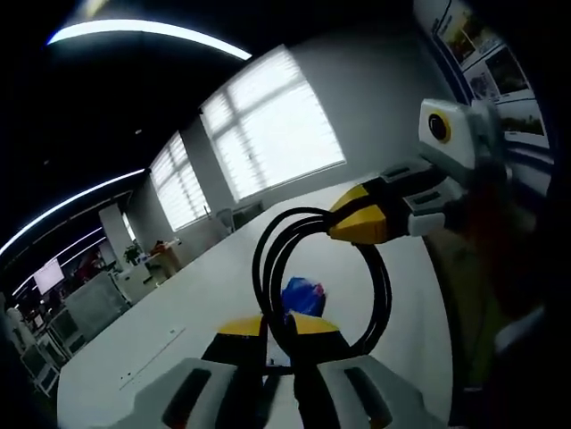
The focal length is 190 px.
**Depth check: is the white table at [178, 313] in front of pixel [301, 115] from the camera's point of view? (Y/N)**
Y

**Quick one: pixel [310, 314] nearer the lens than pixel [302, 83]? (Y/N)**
Y

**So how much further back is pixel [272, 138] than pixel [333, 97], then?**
1.8 feet

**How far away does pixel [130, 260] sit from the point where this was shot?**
8.4 feet

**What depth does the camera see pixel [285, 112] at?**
6.5 feet

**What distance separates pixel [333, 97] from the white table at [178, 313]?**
7.3 feet

